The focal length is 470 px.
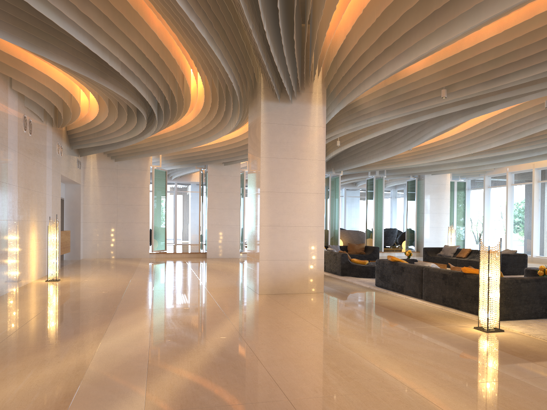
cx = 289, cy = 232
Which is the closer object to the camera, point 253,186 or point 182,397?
point 182,397

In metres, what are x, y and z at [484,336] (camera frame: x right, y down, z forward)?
(2.27, 1.21, 5.51)

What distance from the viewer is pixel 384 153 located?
50.0 feet

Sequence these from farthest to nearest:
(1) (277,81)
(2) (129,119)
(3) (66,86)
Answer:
(2) (129,119), (3) (66,86), (1) (277,81)

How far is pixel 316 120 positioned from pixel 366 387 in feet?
20.1

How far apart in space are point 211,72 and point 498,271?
17.8 feet

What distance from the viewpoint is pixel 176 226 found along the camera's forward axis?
24813 millimetres

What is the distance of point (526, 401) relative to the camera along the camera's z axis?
3462mm

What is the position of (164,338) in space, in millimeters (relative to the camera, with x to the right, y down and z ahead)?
(-1385, 1173, 5246)

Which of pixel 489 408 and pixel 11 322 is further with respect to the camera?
pixel 11 322

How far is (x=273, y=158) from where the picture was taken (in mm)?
8656

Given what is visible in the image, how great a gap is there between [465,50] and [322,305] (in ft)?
14.8

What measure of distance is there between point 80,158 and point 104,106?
206 inches

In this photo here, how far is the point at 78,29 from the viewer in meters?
5.79

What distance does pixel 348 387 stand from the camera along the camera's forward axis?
3717mm

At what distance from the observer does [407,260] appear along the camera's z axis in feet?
32.6

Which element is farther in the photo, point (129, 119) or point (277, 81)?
point (129, 119)

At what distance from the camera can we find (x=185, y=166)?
18571 mm

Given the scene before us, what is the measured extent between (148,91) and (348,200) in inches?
783

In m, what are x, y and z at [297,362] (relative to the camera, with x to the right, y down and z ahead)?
(0.07, 1.20, 4.38)

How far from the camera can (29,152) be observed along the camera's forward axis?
9.79 meters

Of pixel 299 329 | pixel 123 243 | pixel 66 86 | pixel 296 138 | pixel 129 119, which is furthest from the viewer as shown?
pixel 123 243

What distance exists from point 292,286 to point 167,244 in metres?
17.0
